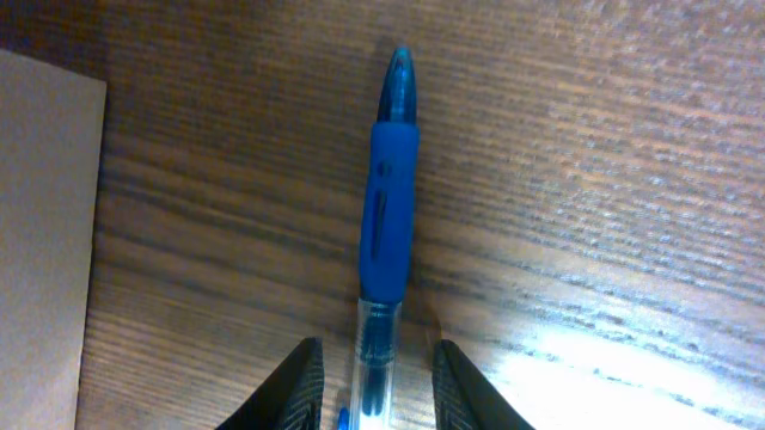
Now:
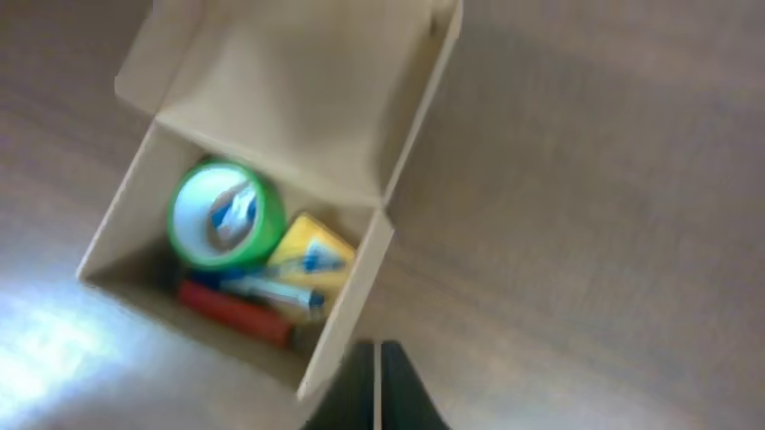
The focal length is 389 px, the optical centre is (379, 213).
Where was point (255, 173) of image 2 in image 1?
out of view
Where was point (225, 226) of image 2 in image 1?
out of view
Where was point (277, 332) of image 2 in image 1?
out of view
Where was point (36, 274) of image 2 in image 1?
out of view
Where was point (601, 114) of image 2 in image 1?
out of view
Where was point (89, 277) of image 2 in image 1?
out of view
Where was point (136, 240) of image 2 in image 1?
out of view
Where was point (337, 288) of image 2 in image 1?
out of view
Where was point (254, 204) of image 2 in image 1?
out of view
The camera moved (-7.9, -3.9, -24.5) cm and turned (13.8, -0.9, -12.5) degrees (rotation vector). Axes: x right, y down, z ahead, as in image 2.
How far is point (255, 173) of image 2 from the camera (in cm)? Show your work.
Same point in image 1: out of view, so can't triangulate
Estimated depth ≈ 33.0 cm
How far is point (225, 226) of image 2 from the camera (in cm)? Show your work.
Same point in image 1: out of view, so can't triangulate
Estimated depth ≈ 36.2 cm
